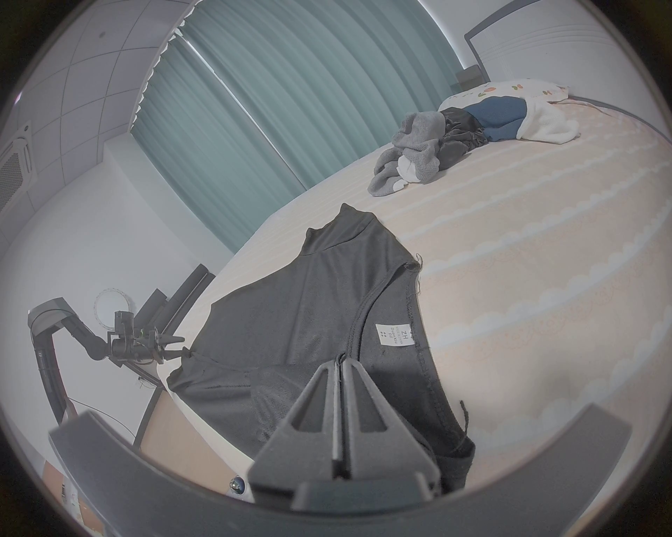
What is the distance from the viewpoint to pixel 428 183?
314mm

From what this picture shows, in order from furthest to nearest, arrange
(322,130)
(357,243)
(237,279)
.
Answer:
1. (322,130)
2. (237,279)
3. (357,243)

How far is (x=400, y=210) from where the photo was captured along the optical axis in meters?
0.300

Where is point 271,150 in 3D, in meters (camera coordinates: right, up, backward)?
(-0.601, 1.107, -1.458)

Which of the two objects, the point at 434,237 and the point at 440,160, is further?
the point at 440,160

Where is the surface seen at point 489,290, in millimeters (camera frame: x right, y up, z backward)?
(129, -18, -123)

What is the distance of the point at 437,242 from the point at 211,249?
107.17 inches

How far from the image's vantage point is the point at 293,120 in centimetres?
125.2

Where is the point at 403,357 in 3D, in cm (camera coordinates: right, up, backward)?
(5.3, -7.0, -12.8)

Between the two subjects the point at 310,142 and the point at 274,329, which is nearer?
the point at 274,329

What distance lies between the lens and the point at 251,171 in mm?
1622

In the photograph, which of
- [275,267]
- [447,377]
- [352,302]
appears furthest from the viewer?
[275,267]

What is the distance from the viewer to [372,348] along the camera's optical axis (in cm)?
15.0

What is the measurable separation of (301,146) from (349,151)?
42.9 cm

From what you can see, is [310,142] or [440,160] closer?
[440,160]

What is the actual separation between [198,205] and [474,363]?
2794mm

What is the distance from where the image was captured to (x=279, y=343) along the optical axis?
22.6cm

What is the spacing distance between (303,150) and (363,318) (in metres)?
1.699

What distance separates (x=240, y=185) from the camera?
175.1 centimetres

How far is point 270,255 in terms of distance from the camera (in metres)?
0.573

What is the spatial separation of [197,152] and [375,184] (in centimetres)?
218.7

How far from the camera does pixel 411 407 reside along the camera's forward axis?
3.65 inches

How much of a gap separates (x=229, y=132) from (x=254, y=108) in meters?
0.362
